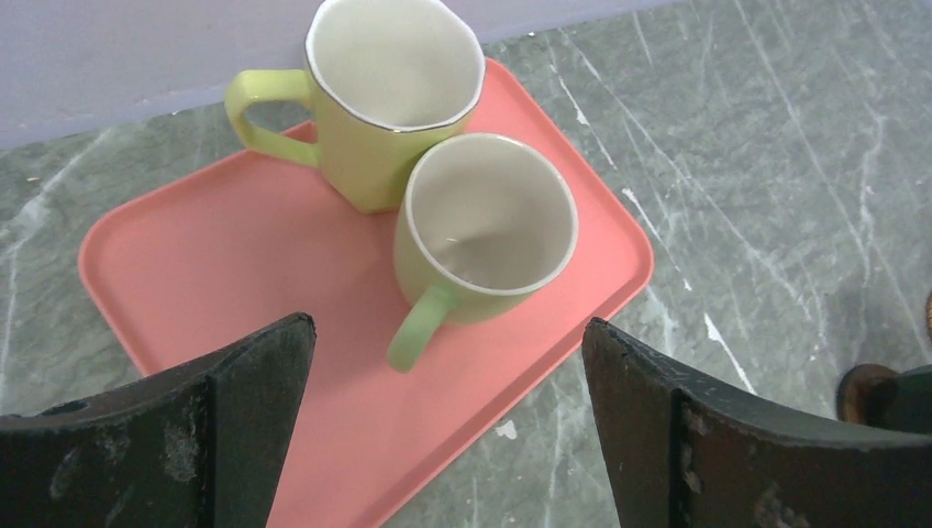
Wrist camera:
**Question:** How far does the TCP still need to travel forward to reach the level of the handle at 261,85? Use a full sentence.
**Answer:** The fingertips would draw level with the handle at 261,85 after a forward move of 10.9 cm.

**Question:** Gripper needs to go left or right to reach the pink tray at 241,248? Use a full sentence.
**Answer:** To bring the tool in line with the pink tray, nudge it left.

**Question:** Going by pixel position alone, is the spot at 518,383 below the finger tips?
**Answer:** Yes.

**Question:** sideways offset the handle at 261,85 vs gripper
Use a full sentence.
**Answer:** Laterally, the handle at 261,85 lies away from the gripper tips by 8.4 cm left.

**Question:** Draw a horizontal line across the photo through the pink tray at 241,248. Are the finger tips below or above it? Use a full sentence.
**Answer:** The finger tips appear below the pink tray at 241,248 in the photo.

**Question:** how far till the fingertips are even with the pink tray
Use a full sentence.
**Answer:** The fingertips would draw level with the pink tray after a forward move of 10.2 cm.

